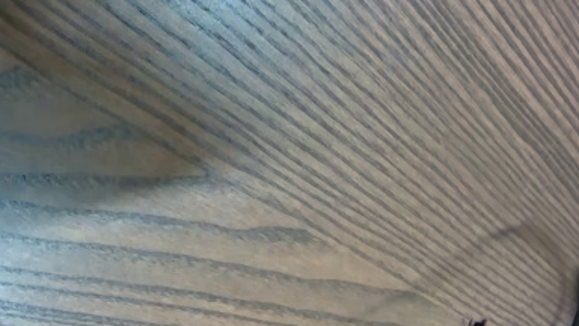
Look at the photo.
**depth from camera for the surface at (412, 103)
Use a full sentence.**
The surface at (412, 103) appears at a camera distance of 186 mm.

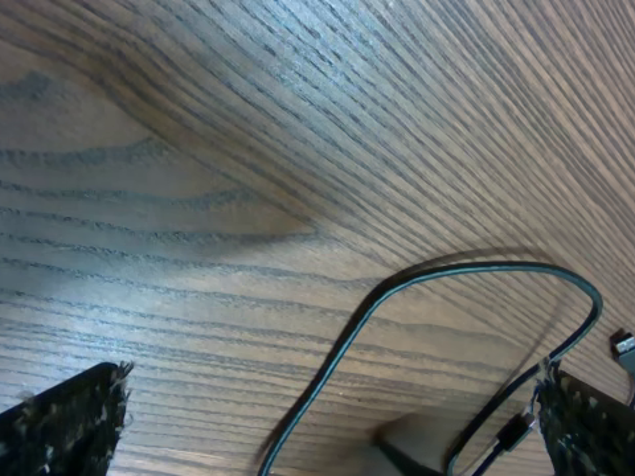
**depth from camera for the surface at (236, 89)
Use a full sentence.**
The surface at (236, 89) appears at a camera distance of 130 mm.

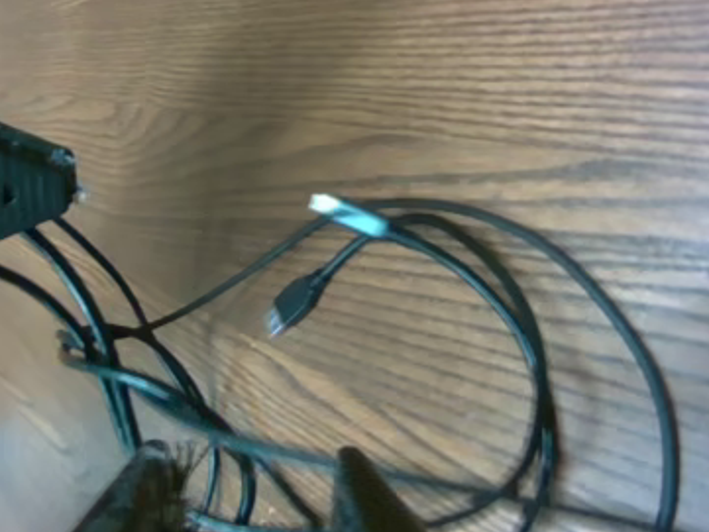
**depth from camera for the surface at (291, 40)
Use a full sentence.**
The surface at (291, 40) appears at a camera distance of 332 mm.

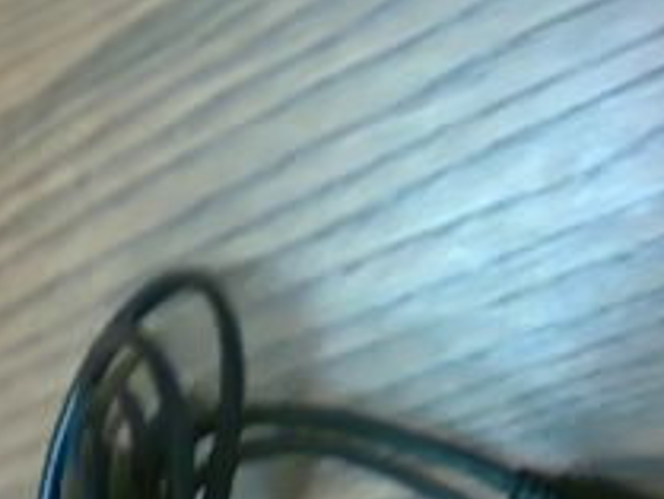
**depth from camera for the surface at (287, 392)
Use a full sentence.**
The surface at (287, 392) appears at a camera distance of 233 mm.

